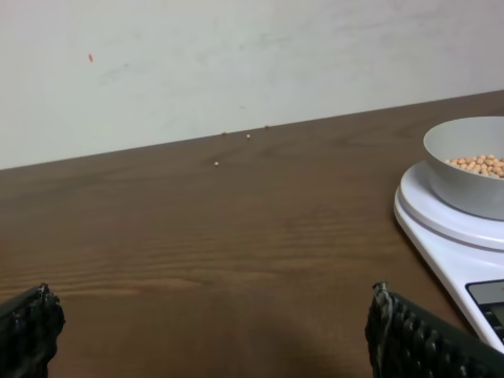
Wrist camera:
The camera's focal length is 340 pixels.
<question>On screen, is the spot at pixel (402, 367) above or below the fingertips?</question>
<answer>Below</answer>
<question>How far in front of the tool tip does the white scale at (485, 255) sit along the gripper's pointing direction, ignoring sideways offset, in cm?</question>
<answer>14</answer>
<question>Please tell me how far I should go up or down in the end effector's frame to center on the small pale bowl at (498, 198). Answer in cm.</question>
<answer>down 5</answer>
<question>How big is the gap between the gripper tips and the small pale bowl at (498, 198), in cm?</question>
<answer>27</answer>
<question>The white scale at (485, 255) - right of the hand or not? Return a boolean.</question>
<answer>True</answer>
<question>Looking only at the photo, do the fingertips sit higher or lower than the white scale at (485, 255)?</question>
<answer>Lower</answer>
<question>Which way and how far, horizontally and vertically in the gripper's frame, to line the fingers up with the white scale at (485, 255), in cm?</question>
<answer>right 21, down 9</answer>
